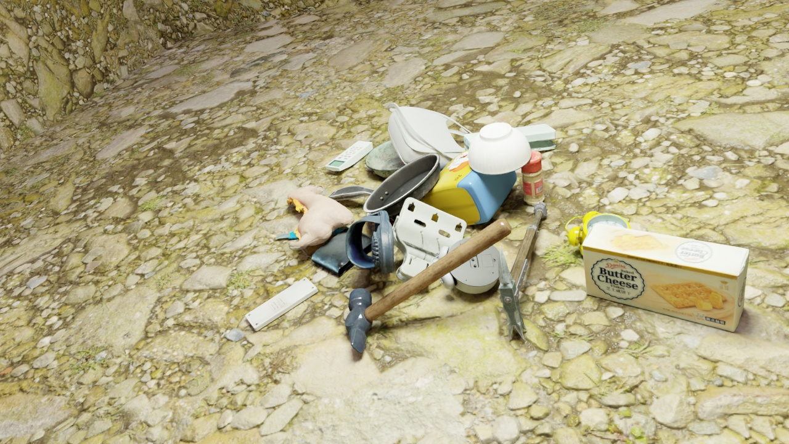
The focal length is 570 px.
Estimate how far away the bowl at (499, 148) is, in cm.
105.5
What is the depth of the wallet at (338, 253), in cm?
114.0
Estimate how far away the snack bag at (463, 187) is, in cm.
116.4
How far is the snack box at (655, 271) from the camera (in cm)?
81.2
